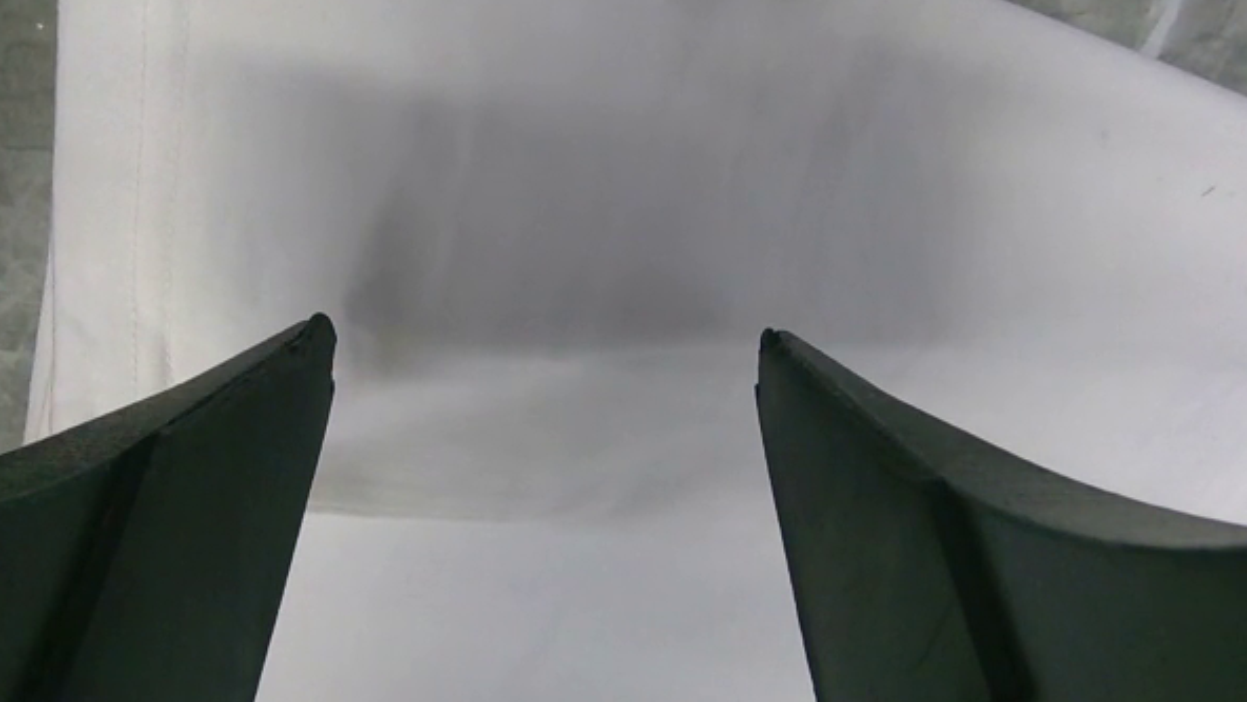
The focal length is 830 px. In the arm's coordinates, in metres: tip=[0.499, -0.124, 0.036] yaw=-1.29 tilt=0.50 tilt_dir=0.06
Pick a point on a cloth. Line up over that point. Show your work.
Cloth: pixel (456, 76)
Going straight down, the gripper lands at: (536, 294)
Gap right in the picture ≈ -0.013 m
Gap up in the picture ≈ 0.044 m
Picture right, in the arm's axes = (cos(yaw), sin(yaw)) = (cos(-1.29), sin(-1.29)) = (0.277, -0.961)
Picture up, in the arm's axes = (-sin(yaw), cos(yaw)) = (0.961, 0.277)
Move = gap right · picture right + gap up · picture up = -0.013 · (0.277, -0.961) + 0.044 · (0.961, 0.277) = (0.039, 0.025) m
Target = tip + move = (0.499, -0.124) + (0.039, 0.025) = (0.538, -0.099) m
Length of the move = √(0.039² + 0.025²) = 0.046 m
Lined up to begin with (within 0.02 m)? 0.046 ≥ 0.02, so no
